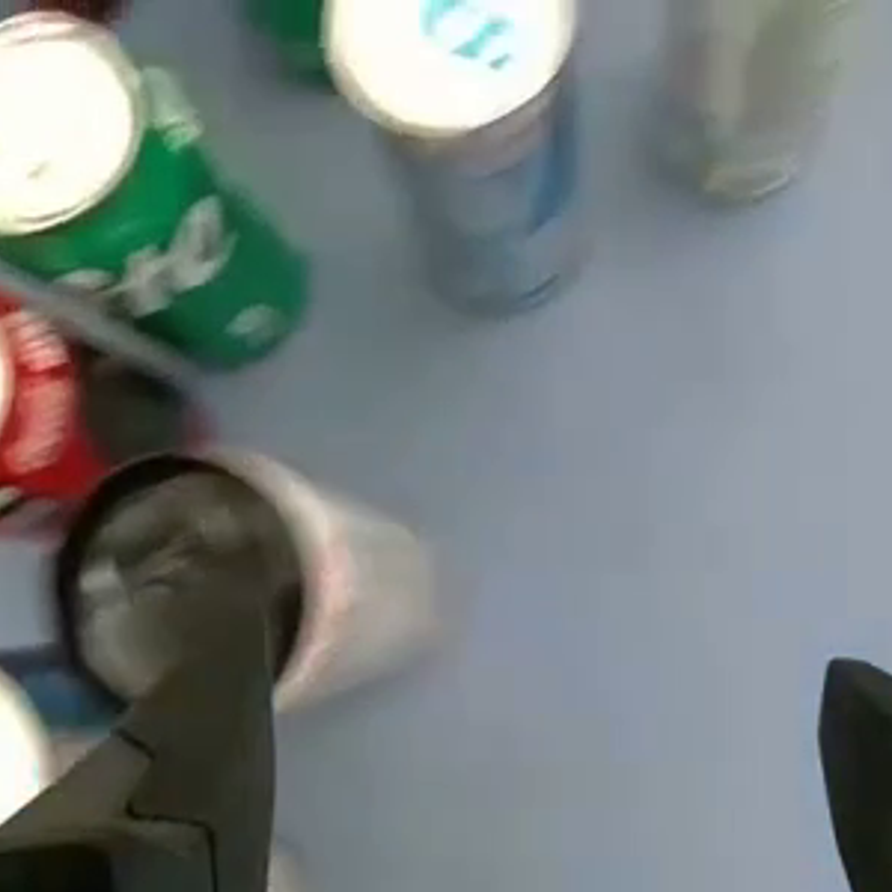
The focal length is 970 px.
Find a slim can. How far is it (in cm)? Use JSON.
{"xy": [55, 135], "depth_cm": 22.2}
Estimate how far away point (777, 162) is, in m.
0.31
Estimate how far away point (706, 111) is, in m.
0.28
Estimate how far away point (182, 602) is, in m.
0.18
